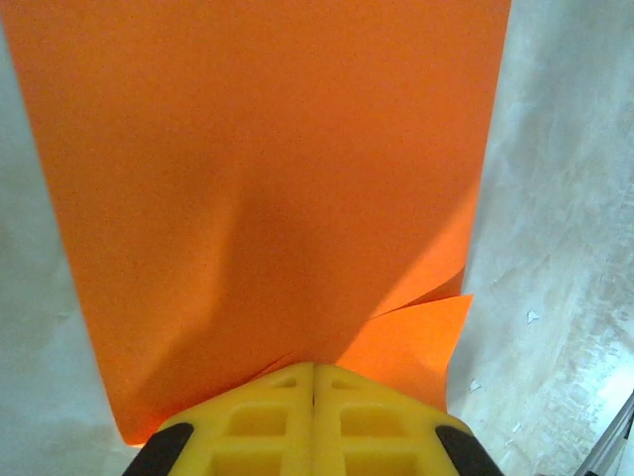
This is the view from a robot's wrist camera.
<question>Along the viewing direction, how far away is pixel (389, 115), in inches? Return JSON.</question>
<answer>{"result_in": 3.5}</answer>
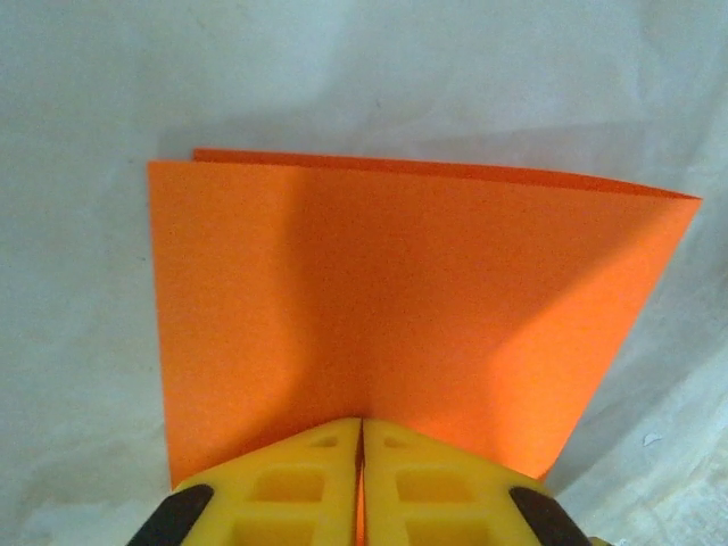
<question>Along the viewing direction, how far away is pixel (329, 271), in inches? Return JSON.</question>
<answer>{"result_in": 2.8}</answer>
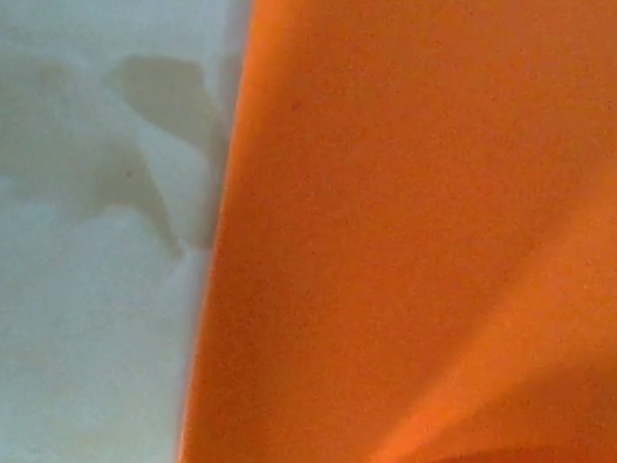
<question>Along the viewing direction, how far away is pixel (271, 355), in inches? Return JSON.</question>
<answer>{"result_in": 3.3}</answer>
